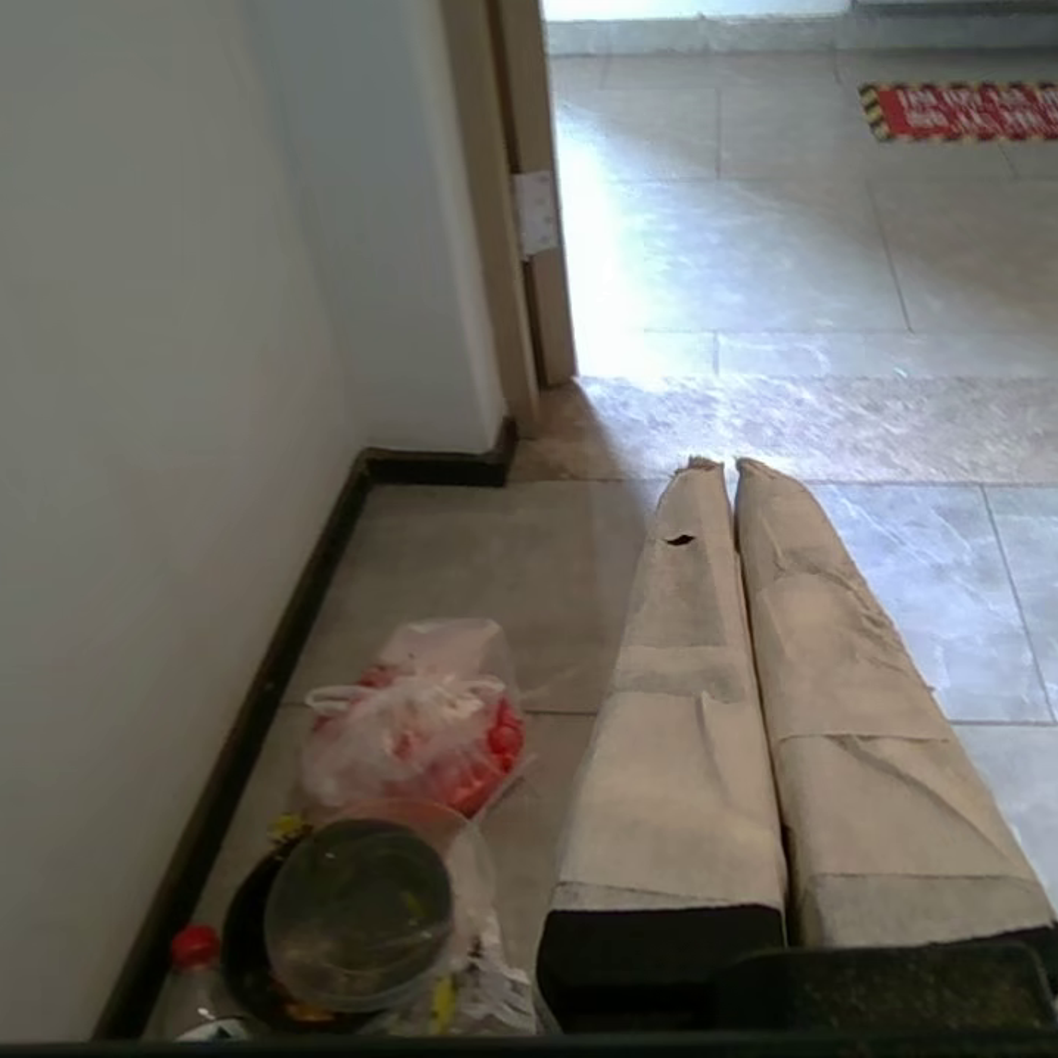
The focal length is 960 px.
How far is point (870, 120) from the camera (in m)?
2.21
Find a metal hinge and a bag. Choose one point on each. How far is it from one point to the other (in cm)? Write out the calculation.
Metal hinge: pixel (535, 198), depth ≈ 117.7 cm
Bag: pixel (417, 736), depth ≈ 82.0 cm
Gap in the image plane ≈ 59.2 cm
Depth gap = 117.7 - 82.0 = 35.7 cm
Total distance = √(gap in the image plane² + depth gap²) = √(59.2² + 35.7²) = 69.1 cm
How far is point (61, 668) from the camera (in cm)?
65.3
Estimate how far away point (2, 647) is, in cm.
59.6
